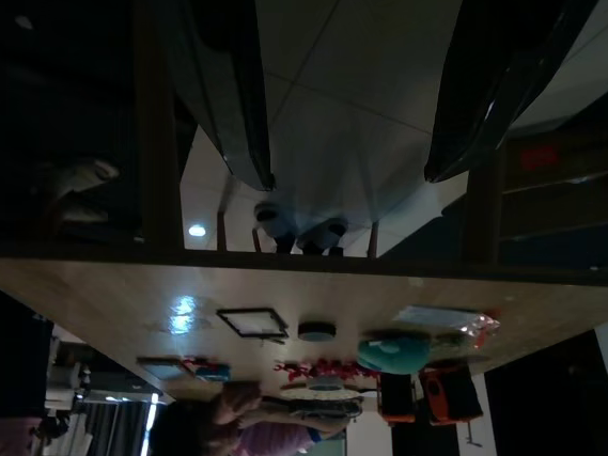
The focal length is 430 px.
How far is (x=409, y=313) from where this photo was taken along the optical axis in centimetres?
49.8

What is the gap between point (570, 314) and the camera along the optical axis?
49.4cm

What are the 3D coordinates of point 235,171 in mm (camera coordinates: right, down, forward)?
(-15, -12, 95)

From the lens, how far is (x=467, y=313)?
49.5cm

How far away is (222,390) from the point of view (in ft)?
3.245

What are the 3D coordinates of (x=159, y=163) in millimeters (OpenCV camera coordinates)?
(-187, -82, 558)

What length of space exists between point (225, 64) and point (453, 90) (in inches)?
2.08

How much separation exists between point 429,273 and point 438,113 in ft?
1.038

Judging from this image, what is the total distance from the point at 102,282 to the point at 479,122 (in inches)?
16.54

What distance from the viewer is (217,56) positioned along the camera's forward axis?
0.067m

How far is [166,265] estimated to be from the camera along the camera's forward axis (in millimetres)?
389

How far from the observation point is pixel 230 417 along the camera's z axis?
989 millimetres

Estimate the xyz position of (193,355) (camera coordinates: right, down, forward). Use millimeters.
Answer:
(-191, 220, 732)

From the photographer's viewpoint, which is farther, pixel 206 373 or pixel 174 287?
pixel 206 373

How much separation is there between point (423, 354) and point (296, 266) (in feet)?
0.949

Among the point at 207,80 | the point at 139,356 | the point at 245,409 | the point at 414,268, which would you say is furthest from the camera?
the point at 245,409

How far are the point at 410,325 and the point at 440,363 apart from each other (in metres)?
0.257

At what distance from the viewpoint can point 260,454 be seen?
136.0 centimetres

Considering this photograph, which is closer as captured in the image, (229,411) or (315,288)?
(315,288)

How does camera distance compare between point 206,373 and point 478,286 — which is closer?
point 478,286

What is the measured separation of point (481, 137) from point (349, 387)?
0.981 m

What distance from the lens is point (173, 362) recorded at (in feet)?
2.575

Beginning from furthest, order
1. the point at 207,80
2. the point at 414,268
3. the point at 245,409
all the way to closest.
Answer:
the point at 245,409, the point at 414,268, the point at 207,80
